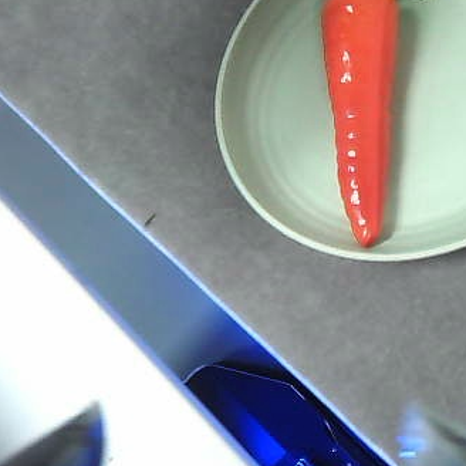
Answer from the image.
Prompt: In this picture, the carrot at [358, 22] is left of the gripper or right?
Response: Relative to my fingers, the carrot at [358, 22] is on my right.

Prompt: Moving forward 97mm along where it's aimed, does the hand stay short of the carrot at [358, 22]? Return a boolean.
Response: true

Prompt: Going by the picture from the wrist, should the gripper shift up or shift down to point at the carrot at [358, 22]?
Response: In the gripper's camera frame, the direction toward the carrot at [358, 22] is up.

